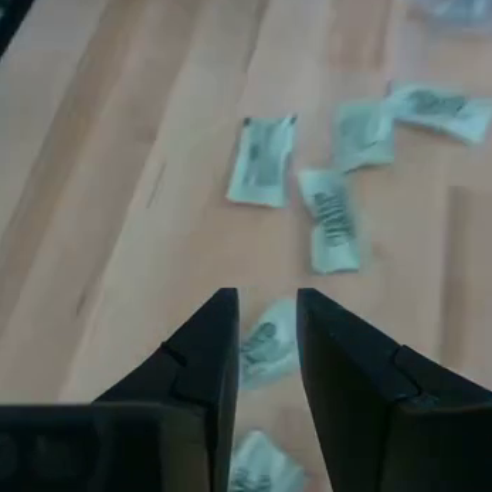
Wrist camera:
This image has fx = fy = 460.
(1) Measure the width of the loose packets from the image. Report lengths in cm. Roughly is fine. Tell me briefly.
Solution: Roughly 2 centimeters.
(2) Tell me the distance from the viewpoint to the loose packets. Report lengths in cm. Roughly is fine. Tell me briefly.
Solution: Close to 25 centimeters.
